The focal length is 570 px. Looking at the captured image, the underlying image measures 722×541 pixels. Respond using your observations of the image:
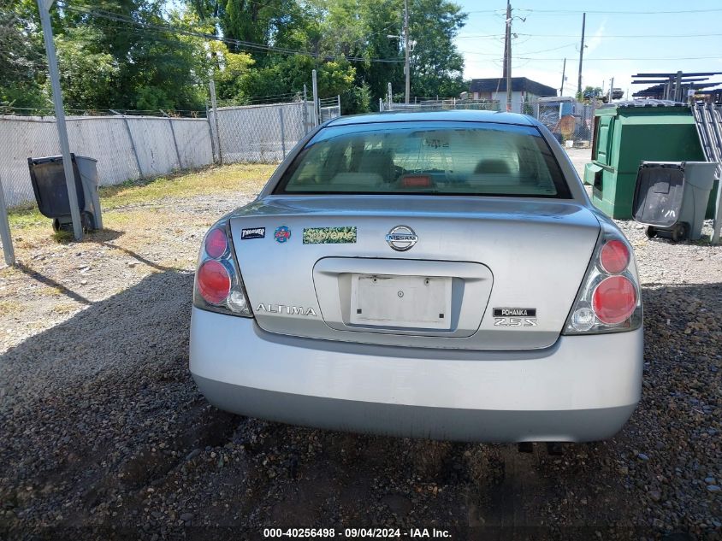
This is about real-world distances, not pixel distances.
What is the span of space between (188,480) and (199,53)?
31000 millimetres

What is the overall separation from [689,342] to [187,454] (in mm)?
3358

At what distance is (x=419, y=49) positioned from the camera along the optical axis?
61090 mm

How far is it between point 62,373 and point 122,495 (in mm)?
1608

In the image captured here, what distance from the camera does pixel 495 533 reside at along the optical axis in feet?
7.15

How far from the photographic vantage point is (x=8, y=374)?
3.72m

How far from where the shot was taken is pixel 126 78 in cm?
2530

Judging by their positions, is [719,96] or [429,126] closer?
[429,126]

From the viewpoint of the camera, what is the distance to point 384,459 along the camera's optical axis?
2670 millimetres

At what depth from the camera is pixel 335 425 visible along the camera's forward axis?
216 centimetres

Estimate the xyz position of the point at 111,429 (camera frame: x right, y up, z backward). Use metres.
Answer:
(-1.27, -0.81, -2.93)

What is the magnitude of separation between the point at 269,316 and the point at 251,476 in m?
0.81

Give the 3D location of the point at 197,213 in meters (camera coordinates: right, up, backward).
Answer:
(-3.05, 1.07, -10.69)

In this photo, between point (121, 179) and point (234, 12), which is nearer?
point (121, 179)

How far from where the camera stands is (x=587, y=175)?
392 inches

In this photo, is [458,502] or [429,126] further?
[429,126]

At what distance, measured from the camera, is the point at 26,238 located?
7.86 m

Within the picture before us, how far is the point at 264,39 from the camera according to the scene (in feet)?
142

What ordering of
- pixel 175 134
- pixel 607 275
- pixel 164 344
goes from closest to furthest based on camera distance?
1. pixel 607 275
2. pixel 164 344
3. pixel 175 134

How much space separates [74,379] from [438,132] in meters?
2.67

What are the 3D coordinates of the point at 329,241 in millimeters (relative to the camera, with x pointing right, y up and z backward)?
(-115, 107, -2115)

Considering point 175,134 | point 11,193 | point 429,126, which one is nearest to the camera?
point 429,126

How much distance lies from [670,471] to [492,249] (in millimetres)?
1427
